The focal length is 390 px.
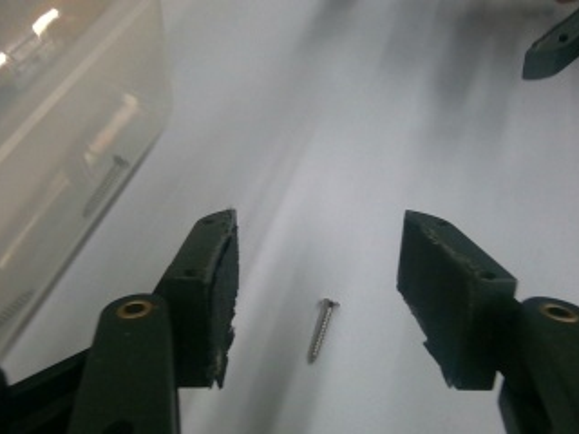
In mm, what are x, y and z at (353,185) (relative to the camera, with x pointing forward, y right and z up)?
(185, 30, 15)

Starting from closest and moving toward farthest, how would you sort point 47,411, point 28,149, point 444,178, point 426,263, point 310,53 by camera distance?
point 47,411
point 426,263
point 28,149
point 444,178
point 310,53

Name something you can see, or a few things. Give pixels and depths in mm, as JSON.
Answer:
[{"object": "small metal screw", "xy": [319, 330], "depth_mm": 151}, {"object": "drawer", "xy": [18, 152], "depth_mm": 169}]

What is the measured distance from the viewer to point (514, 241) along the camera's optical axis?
0.182 metres

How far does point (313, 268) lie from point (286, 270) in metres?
0.011

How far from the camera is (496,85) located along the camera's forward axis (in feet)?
0.755

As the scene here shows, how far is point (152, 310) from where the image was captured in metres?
0.068

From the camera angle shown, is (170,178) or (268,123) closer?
(170,178)

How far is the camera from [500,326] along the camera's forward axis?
0.231 feet

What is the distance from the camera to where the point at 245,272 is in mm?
158

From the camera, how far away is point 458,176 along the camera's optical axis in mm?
196

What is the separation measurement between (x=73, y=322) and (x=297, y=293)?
0.084 m

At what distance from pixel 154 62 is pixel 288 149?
0.087 m

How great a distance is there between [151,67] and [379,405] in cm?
19.0

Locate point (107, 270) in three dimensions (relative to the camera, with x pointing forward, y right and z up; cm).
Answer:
(15.1, -7.1, -2.1)

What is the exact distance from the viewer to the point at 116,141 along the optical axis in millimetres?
179

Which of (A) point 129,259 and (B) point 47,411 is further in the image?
(A) point 129,259

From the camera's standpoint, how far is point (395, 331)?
15.5 cm
